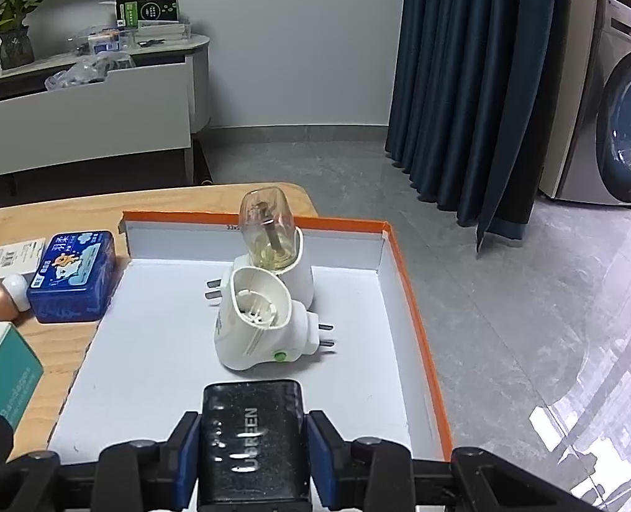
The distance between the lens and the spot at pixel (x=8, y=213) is 468 millimetres.
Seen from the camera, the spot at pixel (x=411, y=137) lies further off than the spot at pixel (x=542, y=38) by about 632 millimetres.
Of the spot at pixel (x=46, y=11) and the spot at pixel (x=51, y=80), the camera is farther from the spot at pixel (x=46, y=11).
